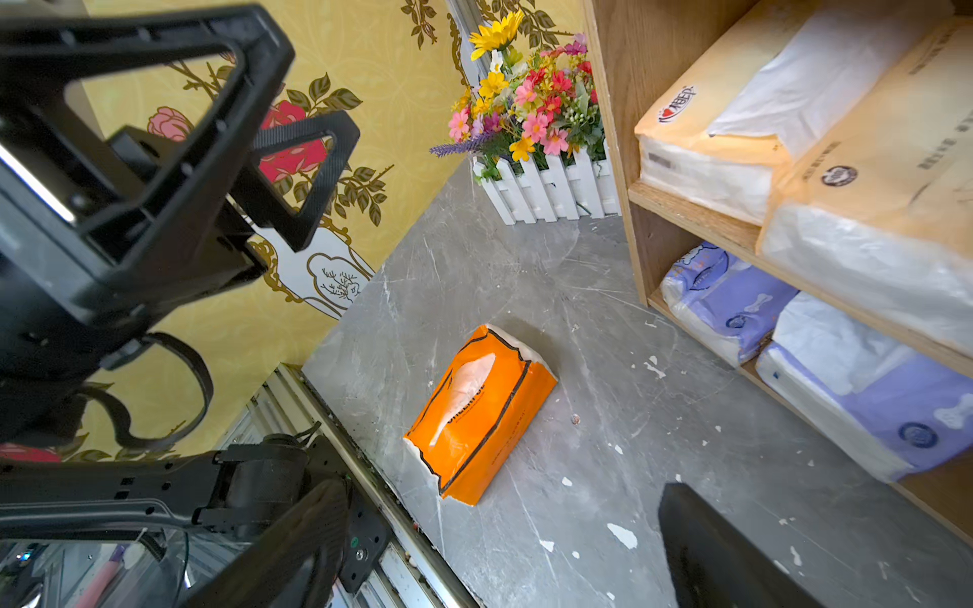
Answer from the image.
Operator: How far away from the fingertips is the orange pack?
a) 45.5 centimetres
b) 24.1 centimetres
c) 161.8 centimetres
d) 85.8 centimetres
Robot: b
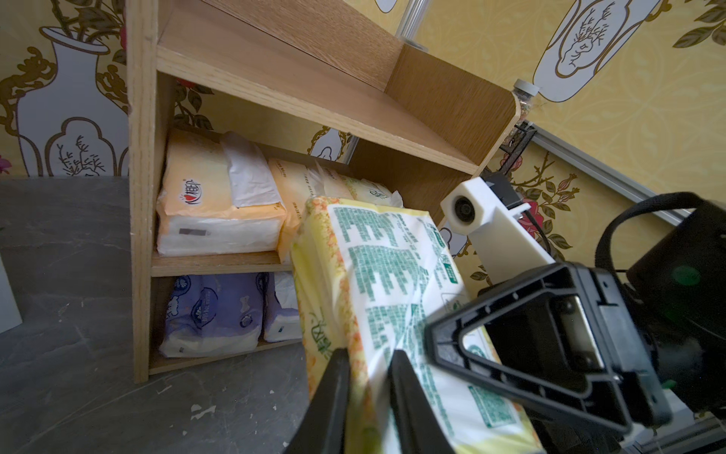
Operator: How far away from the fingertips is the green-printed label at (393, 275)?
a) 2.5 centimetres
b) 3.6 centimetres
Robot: b
